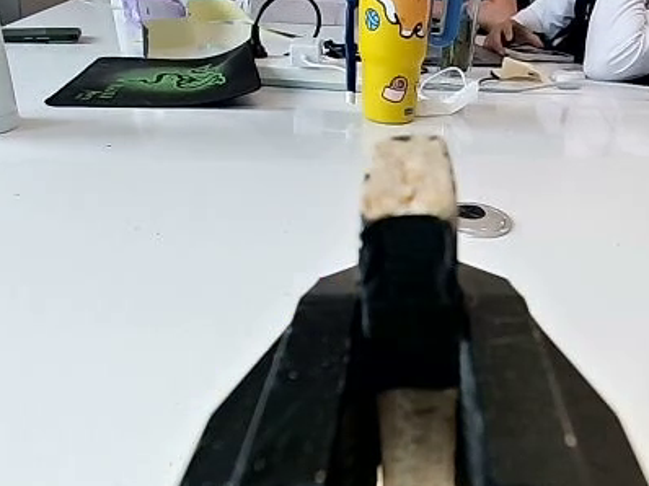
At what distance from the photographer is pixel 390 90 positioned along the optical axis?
585mm

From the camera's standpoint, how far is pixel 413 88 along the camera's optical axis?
1.949 feet

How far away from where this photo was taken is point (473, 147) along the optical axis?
0.52m

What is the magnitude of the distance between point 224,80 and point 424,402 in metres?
0.68

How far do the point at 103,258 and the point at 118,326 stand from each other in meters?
0.07

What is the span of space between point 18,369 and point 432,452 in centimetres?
23.0

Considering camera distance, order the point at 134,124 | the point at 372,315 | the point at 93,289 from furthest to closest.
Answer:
the point at 134,124, the point at 93,289, the point at 372,315

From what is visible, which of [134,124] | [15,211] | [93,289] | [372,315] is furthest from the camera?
[134,124]

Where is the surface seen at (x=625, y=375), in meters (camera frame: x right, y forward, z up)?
(0.150, 0.228, -0.067)

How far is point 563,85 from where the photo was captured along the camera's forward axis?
0.80 meters

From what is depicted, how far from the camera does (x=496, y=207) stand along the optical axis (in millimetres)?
394

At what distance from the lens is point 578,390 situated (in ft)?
0.19

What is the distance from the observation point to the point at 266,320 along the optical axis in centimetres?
27.2

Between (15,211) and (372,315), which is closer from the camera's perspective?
(372,315)

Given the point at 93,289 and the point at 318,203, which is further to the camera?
the point at 318,203

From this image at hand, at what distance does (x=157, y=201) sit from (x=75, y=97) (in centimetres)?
32.7

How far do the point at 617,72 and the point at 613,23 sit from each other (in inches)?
3.44

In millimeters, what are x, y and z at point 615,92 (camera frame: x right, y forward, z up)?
(508, 798, 266)

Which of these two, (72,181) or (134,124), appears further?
(134,124)

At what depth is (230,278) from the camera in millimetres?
307

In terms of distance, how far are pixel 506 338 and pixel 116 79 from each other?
2.516 ft

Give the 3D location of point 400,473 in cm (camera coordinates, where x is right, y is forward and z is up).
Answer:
(1.2, 7.8, -3.7)

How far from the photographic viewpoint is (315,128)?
1.888ft
